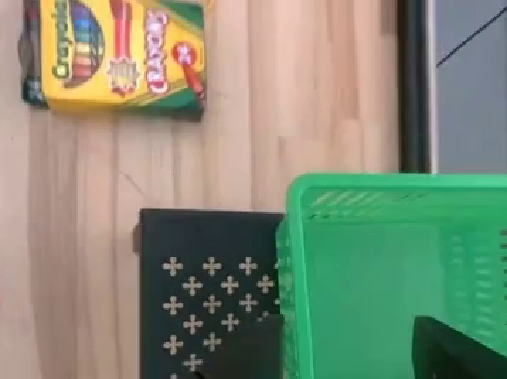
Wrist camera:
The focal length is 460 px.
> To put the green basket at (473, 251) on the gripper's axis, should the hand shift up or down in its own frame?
down
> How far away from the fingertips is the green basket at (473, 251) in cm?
16.0
